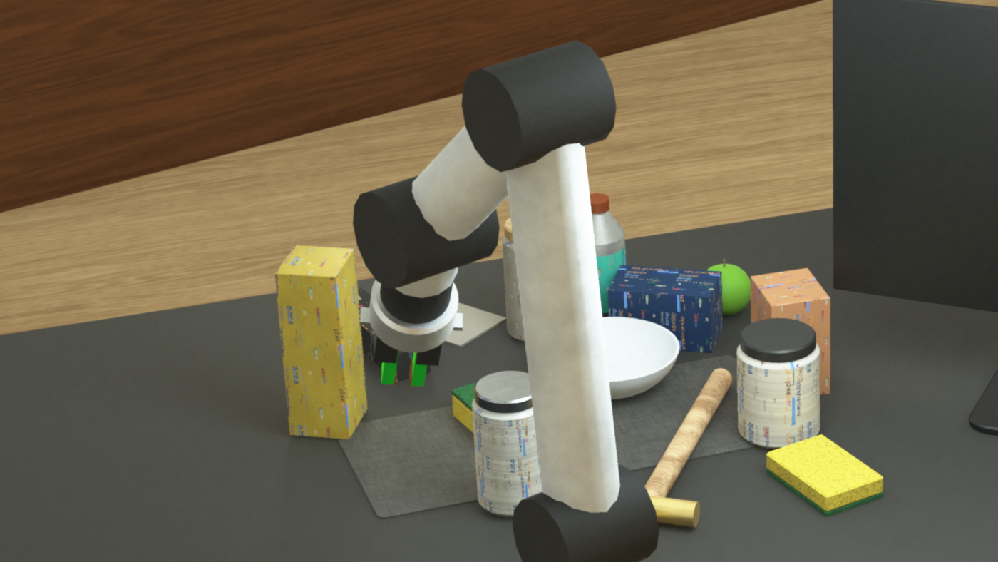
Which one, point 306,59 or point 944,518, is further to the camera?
point 306,59

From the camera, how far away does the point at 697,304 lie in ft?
11.203

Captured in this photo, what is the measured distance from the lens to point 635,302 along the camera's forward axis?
343.4cm

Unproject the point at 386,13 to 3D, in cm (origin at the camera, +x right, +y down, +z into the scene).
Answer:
(-24.0, -56.6, 629.9)

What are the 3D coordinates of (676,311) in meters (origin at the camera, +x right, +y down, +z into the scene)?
(0.205, 0.035, 3.425)

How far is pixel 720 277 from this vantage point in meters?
3.459

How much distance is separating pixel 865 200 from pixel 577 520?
2.336 ft

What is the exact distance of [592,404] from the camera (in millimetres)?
2690

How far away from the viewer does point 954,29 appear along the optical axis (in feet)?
10.284

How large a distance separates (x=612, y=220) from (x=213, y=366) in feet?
1.634

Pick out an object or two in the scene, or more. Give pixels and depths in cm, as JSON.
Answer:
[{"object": "sponge", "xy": [824, 475], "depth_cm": 312.1}]

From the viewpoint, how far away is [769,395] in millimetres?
3189

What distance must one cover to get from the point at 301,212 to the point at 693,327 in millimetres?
2599

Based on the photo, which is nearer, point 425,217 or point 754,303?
point 425,217

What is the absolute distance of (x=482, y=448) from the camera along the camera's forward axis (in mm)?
3095

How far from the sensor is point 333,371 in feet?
10.688

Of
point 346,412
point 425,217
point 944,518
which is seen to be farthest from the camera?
point 346,412

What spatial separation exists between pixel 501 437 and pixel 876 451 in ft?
1.407
